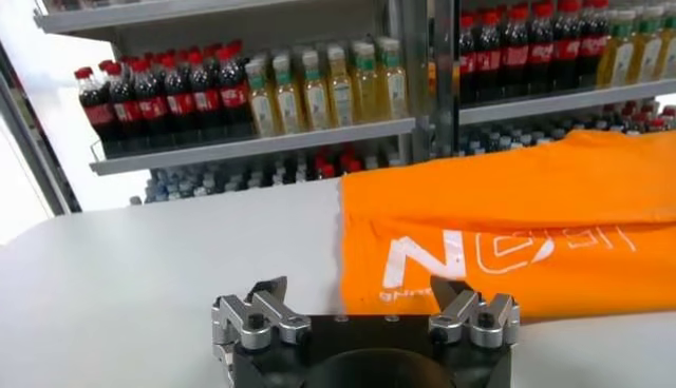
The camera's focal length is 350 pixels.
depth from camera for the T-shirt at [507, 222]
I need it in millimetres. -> 302 mm or so.
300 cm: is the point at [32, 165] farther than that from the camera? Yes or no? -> No.
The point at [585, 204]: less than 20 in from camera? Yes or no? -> Yes.
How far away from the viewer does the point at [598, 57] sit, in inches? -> Somewhere near 36.8 in.
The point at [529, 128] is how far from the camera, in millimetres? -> About 1193 mm from the camera.
